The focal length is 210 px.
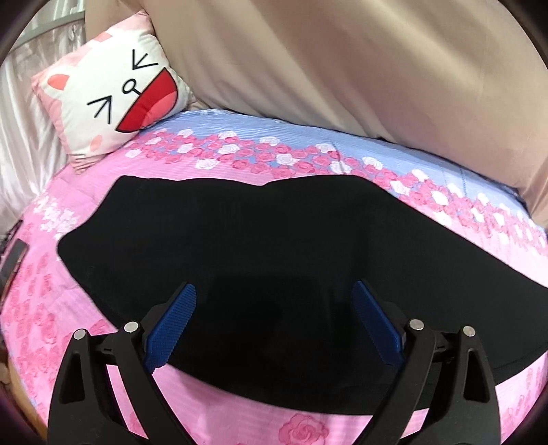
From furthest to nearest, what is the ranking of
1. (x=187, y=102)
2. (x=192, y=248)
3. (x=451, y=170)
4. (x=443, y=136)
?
(x=187, y=102), (x=451, y=170), (x=443, y=136), (x=192, y=248)

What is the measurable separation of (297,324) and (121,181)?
28.2cm

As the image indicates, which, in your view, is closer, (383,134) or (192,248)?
(192,248)

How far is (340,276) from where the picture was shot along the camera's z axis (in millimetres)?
173

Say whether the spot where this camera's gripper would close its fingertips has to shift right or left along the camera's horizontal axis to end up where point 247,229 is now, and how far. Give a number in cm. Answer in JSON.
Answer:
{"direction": "left", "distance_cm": 2.4}

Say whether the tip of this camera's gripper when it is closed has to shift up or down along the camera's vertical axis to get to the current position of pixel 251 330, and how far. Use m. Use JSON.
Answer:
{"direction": "down", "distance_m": 0.045}

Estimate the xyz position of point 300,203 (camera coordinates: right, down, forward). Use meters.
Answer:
(0.029, -0.020, 0.218)

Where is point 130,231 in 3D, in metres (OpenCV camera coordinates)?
(-0.152, 0.010, 0.188)

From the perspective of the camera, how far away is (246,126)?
0.41 meters

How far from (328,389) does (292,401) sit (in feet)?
0.09

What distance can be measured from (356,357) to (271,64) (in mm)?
442

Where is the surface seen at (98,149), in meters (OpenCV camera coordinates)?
(-0.394, -0.165, 0.333)

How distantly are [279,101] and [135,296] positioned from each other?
1.363 feet

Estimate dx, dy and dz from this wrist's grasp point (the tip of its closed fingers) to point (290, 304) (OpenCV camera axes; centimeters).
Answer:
(1.4, 2.9, 2.6)

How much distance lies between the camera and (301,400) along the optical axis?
0.353ft

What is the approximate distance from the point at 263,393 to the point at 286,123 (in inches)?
18.33

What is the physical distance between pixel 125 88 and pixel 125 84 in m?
0.01

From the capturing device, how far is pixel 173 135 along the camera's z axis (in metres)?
0.40

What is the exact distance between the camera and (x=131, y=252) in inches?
6.89

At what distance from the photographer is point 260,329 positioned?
0.467ft

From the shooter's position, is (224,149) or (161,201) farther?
(224,149)

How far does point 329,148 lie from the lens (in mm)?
359

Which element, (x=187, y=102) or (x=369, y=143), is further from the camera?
(x=187, y=102)

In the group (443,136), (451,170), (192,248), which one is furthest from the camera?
(451,170)

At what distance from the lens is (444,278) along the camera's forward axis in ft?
0.56

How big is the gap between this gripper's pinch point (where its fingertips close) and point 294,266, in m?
0.05

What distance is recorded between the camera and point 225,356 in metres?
0.13
